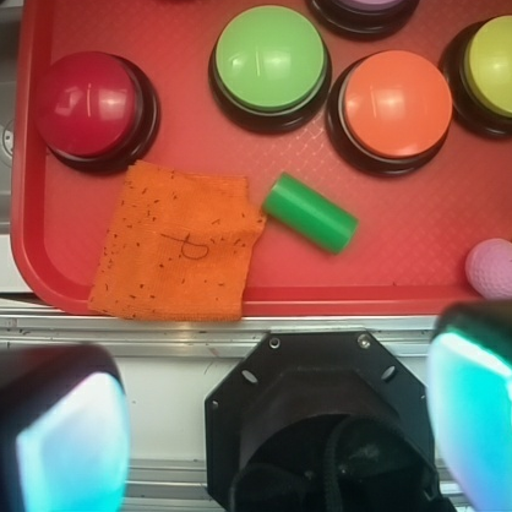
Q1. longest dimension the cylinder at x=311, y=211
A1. 6.1 centimeters

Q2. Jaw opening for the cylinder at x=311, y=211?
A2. 2.9 centimeters

